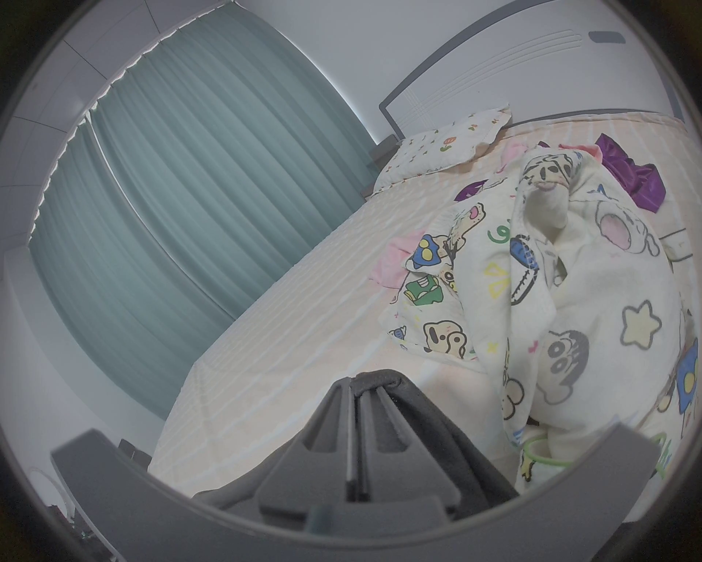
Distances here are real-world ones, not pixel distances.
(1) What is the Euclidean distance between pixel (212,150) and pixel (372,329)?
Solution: 150.5 centimetres or so.
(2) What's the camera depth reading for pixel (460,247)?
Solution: It's roughly 13.2 centimetres from the lens.
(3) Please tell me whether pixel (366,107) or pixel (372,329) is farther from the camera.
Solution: Pixel (366,107), I'd say.
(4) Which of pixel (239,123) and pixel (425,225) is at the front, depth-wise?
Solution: Pixel (425,225), it seems.
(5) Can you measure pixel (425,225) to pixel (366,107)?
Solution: About 127.6 centimetres.
